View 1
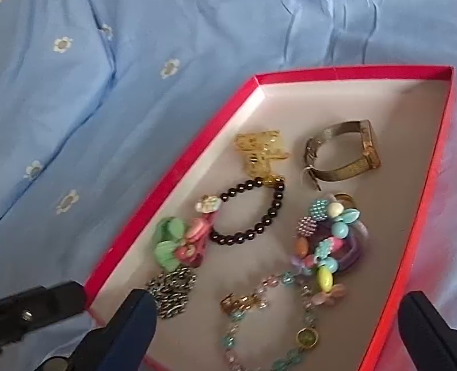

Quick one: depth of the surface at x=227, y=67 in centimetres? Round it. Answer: 53 cm.
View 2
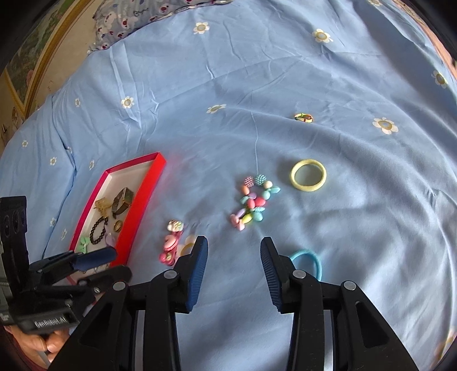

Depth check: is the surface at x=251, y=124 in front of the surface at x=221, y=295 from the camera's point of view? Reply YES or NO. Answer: NO.
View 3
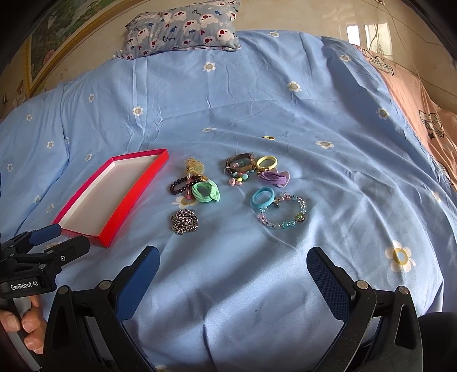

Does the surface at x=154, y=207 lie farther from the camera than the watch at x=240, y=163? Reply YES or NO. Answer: NO.
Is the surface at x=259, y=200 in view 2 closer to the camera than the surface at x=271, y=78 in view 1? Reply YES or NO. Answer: YES.
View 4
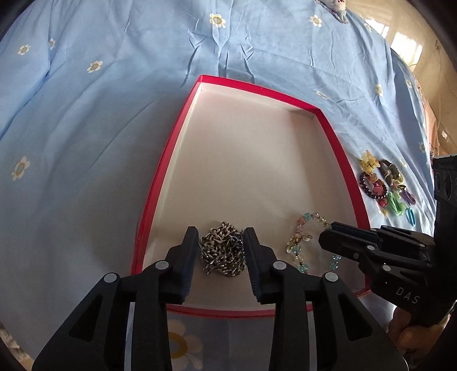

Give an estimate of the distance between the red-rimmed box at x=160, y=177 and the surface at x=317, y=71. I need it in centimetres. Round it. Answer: 51 cm.
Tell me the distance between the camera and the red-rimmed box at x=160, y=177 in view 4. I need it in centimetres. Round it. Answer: 13 cm.
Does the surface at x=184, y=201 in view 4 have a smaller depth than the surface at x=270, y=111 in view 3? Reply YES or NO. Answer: YES.
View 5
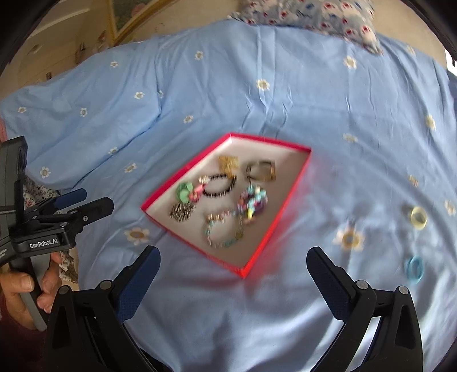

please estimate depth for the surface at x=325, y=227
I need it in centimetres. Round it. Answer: 22 cm.
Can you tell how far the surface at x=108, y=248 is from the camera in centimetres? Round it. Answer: 23 cm.
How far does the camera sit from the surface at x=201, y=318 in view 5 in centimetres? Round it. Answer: 15 cm.
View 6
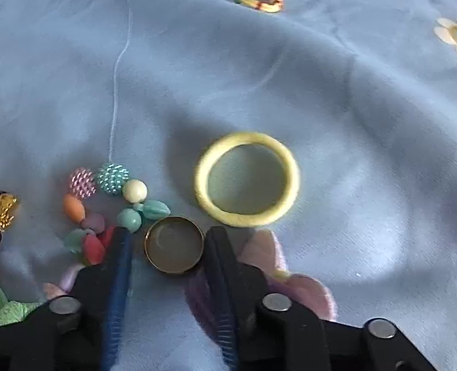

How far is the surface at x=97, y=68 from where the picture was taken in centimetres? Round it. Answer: 17 cm.
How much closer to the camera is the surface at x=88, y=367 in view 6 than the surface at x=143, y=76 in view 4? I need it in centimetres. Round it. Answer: 21 cm.
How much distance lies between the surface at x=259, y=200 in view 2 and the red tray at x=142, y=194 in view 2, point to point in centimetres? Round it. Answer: 19 cm.
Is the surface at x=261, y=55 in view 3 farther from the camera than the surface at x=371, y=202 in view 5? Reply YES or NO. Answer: YES.
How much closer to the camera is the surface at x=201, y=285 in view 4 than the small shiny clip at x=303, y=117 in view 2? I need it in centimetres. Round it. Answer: 12 cm.
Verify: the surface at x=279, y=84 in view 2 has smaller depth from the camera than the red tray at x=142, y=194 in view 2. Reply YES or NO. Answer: NO.
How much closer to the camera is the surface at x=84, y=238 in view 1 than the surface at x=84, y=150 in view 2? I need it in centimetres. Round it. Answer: 23 cm.
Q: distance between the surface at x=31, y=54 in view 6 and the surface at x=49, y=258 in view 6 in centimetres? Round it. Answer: 13 cm.
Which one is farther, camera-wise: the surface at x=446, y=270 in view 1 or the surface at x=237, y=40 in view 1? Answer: The surface at x=237, y=40 in view 1.
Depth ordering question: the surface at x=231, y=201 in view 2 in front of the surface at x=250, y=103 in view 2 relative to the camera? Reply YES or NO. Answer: YES.
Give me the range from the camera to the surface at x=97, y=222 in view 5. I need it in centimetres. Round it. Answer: 29 cm.
